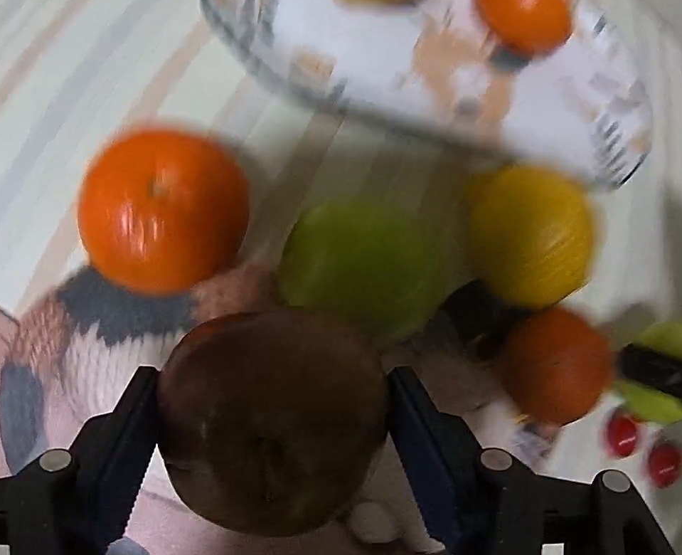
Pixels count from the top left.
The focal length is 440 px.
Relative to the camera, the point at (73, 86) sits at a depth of 173 mm.
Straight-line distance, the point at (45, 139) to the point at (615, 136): 320 mm.
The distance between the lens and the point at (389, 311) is 151 mm.
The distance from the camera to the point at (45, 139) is 167 mm.
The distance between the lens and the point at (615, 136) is 224 mm.
